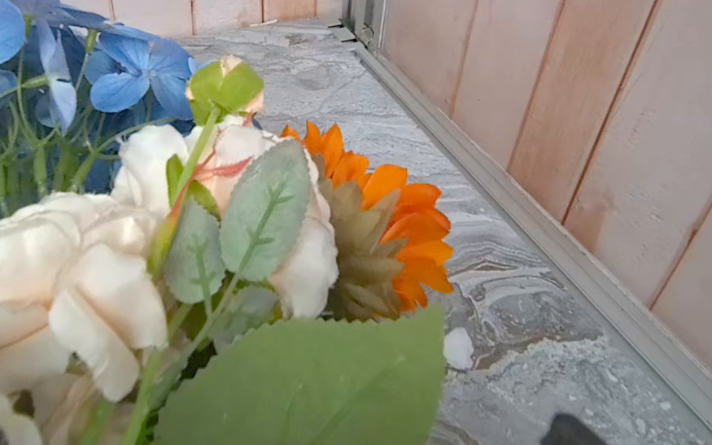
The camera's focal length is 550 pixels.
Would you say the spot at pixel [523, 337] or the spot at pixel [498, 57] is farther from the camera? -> The spot at pixel [498, 57]
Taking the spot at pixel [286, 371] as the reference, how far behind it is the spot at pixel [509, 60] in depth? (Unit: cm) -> 24.5 cm
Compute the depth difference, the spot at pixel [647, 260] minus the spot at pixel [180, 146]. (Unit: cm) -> 18.3 cm
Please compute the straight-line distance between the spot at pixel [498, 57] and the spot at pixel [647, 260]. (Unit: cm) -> 15.7 cm
